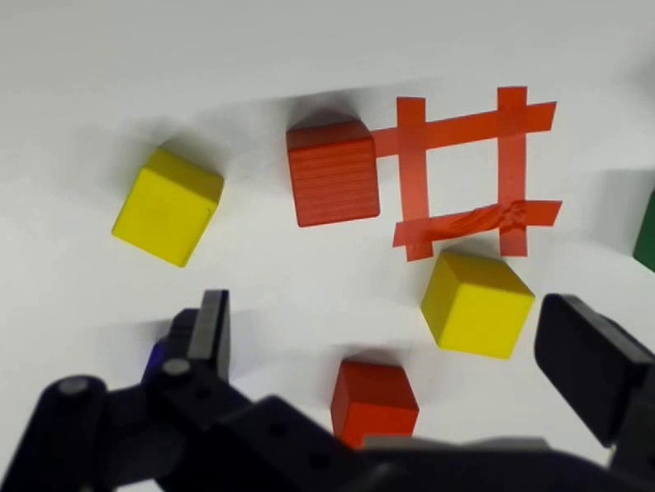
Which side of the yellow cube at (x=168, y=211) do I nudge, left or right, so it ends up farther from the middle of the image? right
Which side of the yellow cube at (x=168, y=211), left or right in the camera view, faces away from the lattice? left
